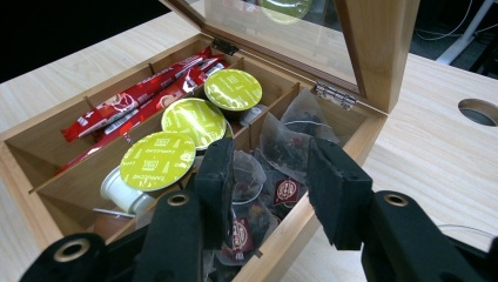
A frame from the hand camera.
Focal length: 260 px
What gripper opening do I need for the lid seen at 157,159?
5.2 cm.

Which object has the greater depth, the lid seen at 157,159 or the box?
The box.

